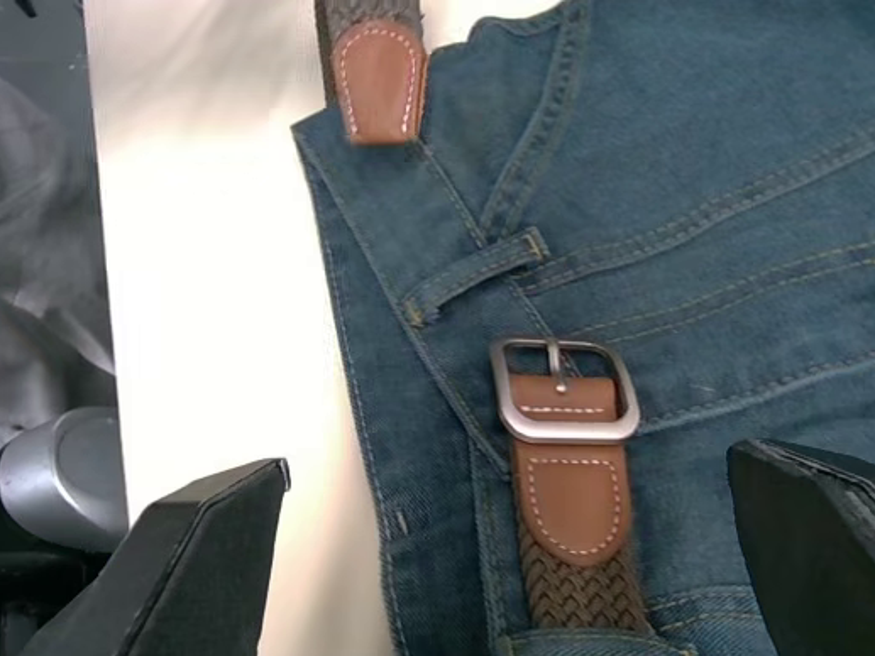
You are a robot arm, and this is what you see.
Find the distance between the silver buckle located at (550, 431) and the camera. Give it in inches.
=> around 7.4 in
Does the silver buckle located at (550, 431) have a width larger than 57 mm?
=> no
